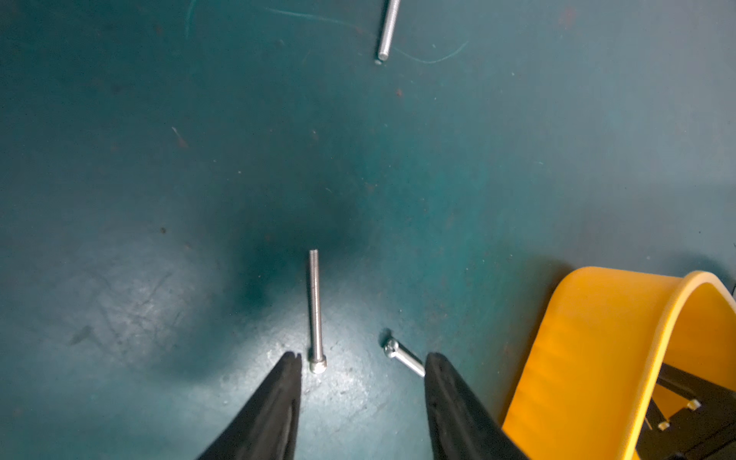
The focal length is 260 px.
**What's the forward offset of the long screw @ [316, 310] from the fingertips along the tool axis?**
1.1 inches

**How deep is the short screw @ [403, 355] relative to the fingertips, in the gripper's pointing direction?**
1.3 inches

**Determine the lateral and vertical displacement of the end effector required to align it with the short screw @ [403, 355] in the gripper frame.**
0.8 inches right, 1.5 inches down

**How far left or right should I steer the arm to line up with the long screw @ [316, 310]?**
0.9 inches left

